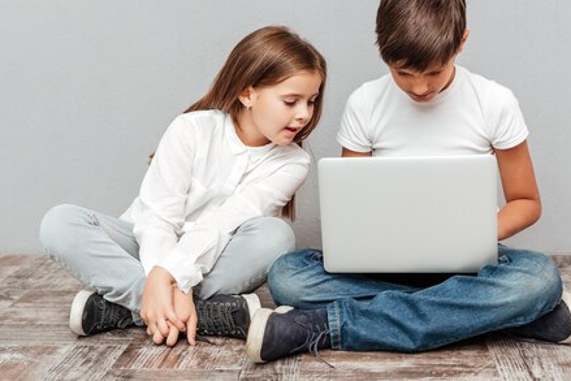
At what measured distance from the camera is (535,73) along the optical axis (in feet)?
7.24

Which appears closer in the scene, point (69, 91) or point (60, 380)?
point (60, 380)

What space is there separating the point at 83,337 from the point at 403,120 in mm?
727

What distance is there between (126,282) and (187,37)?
32.0 inches

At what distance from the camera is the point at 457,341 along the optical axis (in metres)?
1.53

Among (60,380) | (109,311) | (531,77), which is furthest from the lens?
(531,77)

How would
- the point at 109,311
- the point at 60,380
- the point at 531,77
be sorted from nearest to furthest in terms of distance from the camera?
the point at 60,380
the point at 109,311
the point at 531,77

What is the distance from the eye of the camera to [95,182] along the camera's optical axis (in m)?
2.36

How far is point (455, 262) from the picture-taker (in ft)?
4.81

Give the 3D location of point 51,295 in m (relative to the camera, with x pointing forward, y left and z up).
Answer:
(1.97, 0.50, -0.23)

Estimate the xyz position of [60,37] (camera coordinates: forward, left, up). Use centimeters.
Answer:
(230, 57, 39)

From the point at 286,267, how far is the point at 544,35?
97cm

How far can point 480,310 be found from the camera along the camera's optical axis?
4.88 feet

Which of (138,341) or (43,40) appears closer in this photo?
(138,341)

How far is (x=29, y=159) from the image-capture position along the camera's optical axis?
2.36 metres

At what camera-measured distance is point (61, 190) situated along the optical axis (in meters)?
2.37

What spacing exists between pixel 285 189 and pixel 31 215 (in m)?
0.88

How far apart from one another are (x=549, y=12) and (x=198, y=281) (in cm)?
111

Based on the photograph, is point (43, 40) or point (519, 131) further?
point (43, 40)

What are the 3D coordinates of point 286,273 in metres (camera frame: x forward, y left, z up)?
(1.64, 0.00, -0.15)

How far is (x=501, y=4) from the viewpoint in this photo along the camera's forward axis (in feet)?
7.18

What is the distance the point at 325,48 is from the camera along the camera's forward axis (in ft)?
7.35

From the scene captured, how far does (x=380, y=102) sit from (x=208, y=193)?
384 mm
